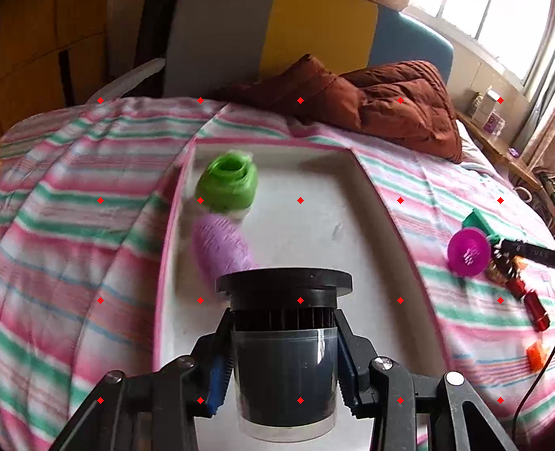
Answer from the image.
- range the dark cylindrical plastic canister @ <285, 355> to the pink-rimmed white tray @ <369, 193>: 8.2 in.
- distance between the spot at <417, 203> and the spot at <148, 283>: 12.7 in.
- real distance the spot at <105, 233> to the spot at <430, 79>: 28.5 in.
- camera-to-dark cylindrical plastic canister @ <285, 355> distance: 2.9 in.
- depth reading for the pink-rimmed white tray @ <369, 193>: 9.6 in.
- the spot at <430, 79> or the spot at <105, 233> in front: The spot at <105, 233>.
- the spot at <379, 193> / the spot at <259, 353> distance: 7.9 in.
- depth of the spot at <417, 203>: 11.7 in.
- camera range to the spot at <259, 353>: 3.0 in.
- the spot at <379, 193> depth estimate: 9.0 in.
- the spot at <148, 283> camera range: 6.5 in.
